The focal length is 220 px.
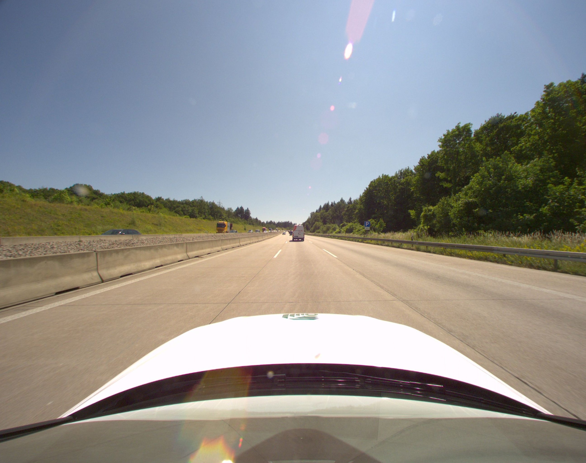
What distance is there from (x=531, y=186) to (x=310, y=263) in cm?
2075

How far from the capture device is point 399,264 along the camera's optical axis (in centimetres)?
988

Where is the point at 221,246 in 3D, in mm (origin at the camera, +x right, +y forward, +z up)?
(-6596, 19113, -1391)

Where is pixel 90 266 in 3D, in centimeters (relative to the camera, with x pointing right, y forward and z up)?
(-635, 673, -110)

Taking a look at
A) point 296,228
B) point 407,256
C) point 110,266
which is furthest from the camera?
point 296,228

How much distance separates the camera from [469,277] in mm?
7081

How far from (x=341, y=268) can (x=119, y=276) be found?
27.0ft

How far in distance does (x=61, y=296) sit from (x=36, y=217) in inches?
1445

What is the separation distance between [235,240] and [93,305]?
18572 mm

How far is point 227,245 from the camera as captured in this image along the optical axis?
815 inches

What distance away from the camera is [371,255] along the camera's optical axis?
45.2 ft

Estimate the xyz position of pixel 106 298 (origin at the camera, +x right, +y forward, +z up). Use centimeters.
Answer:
(-457, 527, -162)

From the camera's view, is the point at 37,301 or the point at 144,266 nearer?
the point at 37,301

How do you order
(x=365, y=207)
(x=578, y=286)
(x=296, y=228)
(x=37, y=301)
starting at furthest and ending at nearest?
(x=365, y=207)
(x=296, y=228)
(x=578, y=286)
(x=37, y=301)

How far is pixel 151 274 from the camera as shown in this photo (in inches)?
325

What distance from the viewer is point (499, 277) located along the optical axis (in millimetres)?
6911

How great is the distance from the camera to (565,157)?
90.4 ft

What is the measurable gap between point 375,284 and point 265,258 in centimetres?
807

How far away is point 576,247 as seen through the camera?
9.32 m

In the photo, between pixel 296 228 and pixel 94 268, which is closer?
pixel 94 268

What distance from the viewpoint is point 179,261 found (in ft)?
39.3

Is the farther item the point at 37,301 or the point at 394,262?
the point at 394,262

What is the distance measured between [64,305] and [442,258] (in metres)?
14.8
